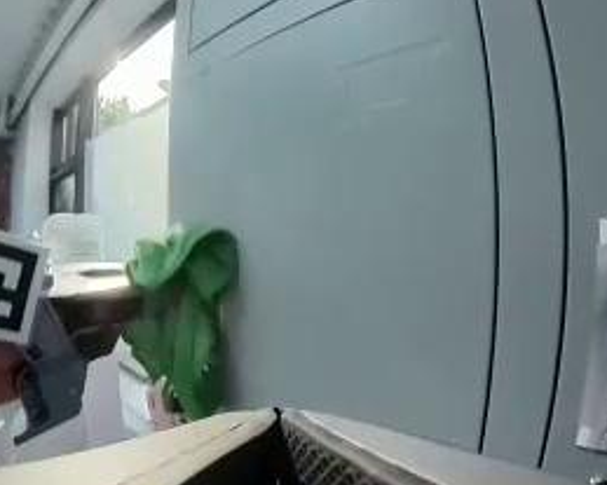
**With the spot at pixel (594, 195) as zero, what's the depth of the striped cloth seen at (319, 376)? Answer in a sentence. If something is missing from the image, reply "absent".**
absent

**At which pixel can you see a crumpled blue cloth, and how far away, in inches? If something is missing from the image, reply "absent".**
absent

